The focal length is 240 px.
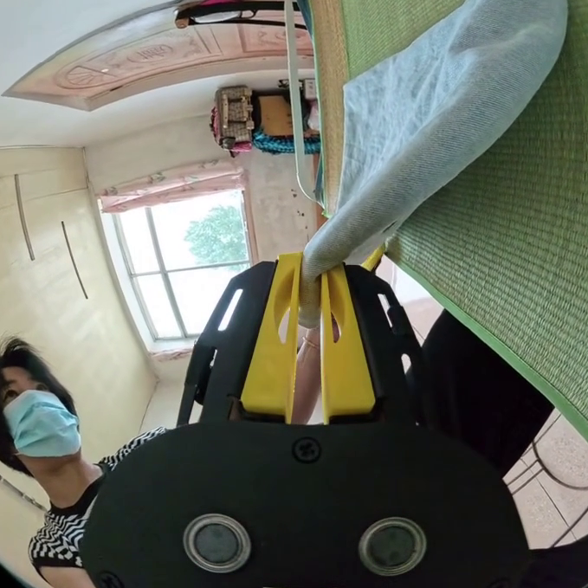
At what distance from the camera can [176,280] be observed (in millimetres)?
4116

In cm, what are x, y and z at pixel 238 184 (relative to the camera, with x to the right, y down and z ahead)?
(-82.6, -156.9, 324.4)

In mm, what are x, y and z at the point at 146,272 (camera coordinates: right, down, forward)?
(-2693, -327, 3999)

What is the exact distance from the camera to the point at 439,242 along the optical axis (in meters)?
0.32

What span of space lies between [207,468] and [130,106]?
3215 millimetres

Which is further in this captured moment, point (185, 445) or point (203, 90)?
point (203, 90)

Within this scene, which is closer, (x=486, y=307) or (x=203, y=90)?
(x=486, y=307)

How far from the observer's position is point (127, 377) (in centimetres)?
368.1

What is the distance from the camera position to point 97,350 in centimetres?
304.6

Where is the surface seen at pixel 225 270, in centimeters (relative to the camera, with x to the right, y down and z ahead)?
(-118.1, -38.5, 408.8)

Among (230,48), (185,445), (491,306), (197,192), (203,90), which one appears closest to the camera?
(185,445)

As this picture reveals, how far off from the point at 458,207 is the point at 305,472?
1.126 feet

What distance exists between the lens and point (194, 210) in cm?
350.2

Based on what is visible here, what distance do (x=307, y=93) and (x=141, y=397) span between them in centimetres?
541.9

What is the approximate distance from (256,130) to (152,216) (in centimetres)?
235.0

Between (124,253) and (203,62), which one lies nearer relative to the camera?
(203,62)

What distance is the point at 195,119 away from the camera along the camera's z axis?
8.891 feet

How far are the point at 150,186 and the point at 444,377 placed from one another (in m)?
4.06

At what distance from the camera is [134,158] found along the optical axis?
9.391 feet

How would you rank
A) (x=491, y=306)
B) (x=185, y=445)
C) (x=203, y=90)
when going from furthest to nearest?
(x=203, y=90), (x=491, y=306), (x=185, y=445)

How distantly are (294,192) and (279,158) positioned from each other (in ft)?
1.86

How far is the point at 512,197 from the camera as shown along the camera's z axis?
181 millimetres

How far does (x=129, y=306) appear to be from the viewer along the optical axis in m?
3.93
